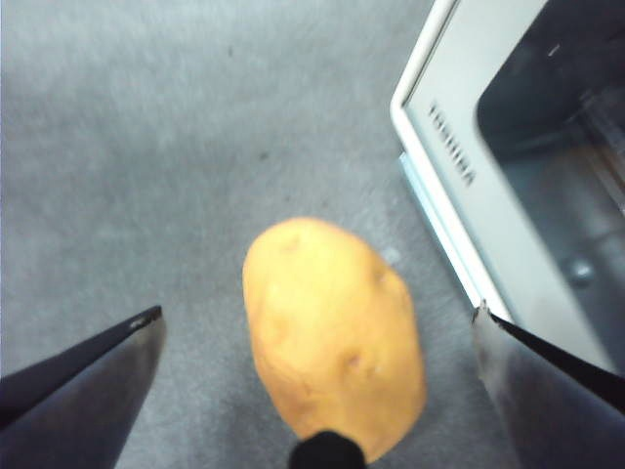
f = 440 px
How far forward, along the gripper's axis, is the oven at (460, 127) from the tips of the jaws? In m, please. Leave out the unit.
0.061
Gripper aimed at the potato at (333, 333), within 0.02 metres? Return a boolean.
true
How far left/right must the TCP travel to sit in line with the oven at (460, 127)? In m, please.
right: 0.055
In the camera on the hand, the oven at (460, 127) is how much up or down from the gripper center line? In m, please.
up: 0.048
